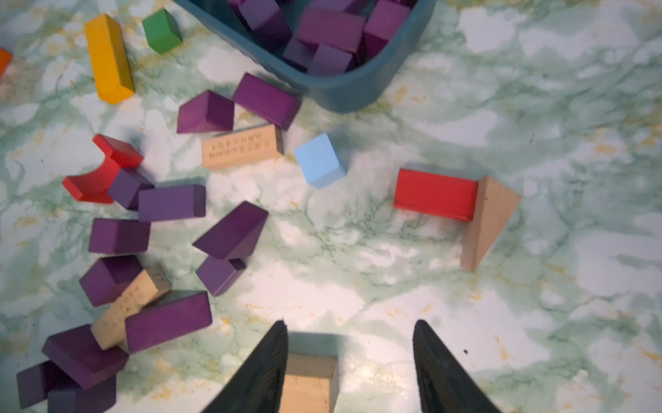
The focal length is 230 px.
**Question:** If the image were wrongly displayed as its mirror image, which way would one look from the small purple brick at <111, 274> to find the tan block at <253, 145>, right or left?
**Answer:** left

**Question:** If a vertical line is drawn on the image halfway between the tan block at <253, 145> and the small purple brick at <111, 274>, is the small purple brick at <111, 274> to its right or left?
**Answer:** left

